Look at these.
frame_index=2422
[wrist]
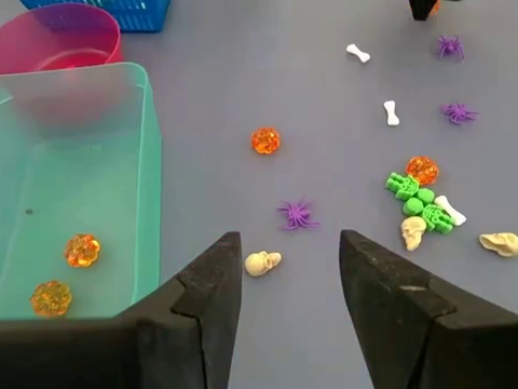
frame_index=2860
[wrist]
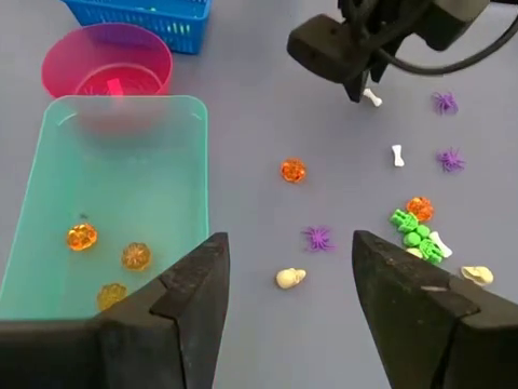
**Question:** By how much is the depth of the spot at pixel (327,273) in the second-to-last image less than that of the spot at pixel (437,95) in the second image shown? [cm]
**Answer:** 17.4 centimeters.

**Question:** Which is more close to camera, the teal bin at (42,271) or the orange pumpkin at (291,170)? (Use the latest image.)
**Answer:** The teal bin.

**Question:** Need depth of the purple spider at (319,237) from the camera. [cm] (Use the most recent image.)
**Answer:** 31.3 centimeters.

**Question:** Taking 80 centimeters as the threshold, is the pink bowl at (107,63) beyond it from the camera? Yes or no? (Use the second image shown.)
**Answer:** No.

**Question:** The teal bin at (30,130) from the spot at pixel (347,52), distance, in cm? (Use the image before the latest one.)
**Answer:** 29.9 centimeters.

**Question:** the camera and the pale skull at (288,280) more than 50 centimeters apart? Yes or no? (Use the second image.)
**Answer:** No.

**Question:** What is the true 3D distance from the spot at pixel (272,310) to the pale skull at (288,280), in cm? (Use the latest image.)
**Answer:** 2.8 centimeters.

